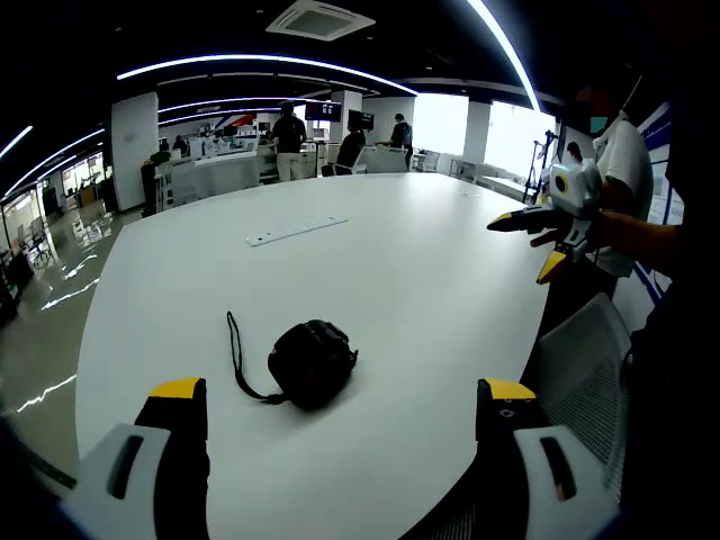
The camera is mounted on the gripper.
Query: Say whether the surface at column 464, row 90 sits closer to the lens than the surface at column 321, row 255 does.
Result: No.
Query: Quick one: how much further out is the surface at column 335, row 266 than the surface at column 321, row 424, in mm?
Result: 265 mm.
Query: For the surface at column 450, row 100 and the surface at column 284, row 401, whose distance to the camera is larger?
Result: The surface at column 450, row 100.
